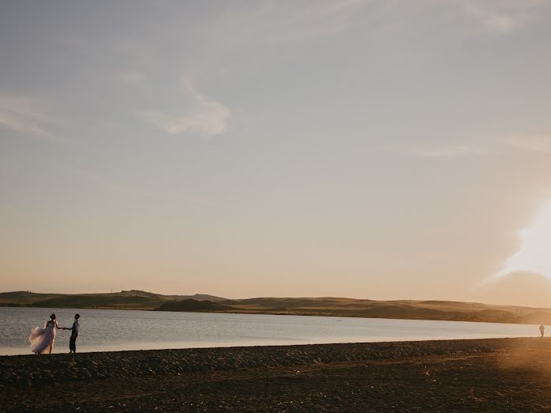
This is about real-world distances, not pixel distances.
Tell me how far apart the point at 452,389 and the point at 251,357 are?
47.2 ft

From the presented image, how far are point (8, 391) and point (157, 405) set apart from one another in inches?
259

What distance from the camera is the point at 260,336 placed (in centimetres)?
6803

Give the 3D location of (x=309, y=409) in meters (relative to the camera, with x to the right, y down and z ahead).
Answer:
(1.13, 6.80, 19.06)

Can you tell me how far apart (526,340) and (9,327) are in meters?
64.1

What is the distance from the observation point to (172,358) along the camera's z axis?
31.9 m

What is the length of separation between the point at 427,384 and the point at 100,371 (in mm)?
15067

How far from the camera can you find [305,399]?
21.2 meters

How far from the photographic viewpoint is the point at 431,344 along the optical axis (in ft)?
168

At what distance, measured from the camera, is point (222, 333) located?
241ft

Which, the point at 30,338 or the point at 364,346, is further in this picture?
the point at 364,346

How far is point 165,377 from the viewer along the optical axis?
26968 millimetres

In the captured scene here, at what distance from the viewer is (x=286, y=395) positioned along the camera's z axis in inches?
870

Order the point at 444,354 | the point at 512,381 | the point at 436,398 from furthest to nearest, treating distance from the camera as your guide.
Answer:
1. the point at 444,354
2. the point at 512,381
3. the point at 436,398

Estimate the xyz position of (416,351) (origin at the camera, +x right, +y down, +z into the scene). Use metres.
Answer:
(11.08, 11.39, 44.21)

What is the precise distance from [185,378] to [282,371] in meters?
5.92

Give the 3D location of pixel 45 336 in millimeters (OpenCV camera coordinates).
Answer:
(-12471, 7084, 31493)

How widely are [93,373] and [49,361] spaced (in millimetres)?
3214

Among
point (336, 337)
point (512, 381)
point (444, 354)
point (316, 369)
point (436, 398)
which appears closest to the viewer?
point (436, 398)

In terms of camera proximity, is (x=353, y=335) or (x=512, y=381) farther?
(x=353, y=335)

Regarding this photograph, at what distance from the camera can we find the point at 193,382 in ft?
84.0

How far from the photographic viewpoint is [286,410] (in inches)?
746

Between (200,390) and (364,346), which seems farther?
(364,346)
